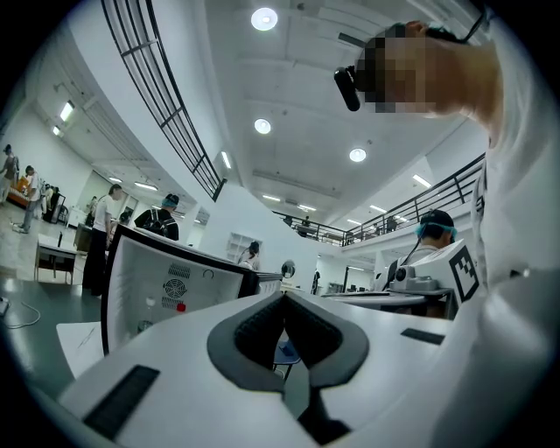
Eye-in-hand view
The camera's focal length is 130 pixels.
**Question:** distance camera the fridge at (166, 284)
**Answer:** ~1.3 feet

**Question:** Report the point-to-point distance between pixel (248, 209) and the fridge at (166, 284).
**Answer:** ~13.8 feet

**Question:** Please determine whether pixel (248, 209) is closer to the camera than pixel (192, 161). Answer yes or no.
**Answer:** no

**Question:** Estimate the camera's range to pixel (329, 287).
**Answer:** ~19.9 feet

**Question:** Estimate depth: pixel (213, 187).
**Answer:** ~14.1 feet

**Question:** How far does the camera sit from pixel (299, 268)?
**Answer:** ~13.6 feet

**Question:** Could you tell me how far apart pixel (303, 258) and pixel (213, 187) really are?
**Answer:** ~13.1 feet

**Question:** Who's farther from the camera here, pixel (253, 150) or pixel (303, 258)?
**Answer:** pixel (253, 150)

